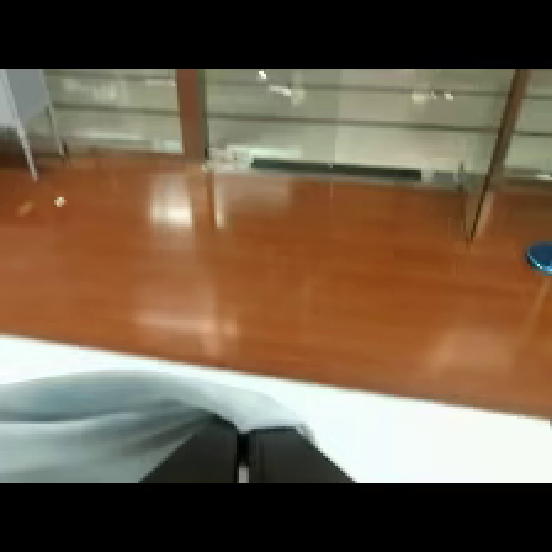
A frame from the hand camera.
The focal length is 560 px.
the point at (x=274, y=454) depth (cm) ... 15
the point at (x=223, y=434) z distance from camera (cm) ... 16
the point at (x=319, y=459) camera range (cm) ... 14
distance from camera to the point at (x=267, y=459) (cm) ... 15
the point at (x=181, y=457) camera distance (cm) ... 14
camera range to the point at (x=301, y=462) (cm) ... 14
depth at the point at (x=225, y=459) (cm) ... 15
